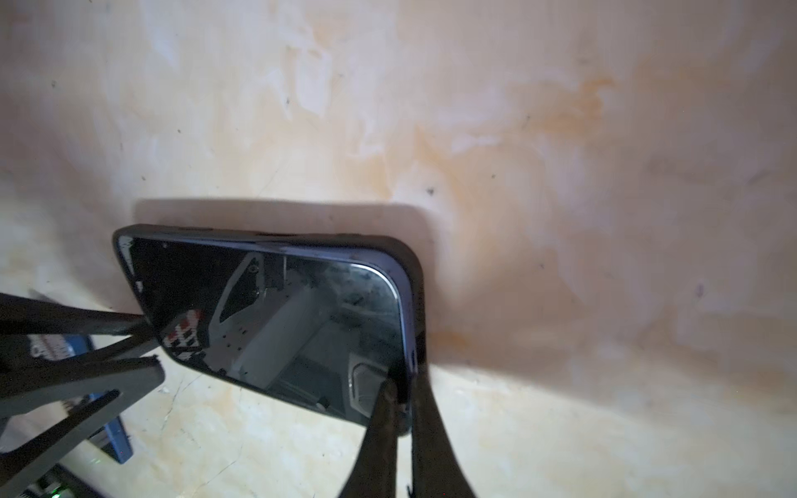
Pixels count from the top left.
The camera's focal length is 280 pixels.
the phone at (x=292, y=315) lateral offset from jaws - Left 4 centimetres
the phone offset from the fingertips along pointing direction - 2 centimetres
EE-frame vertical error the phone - Up 2 centimetres
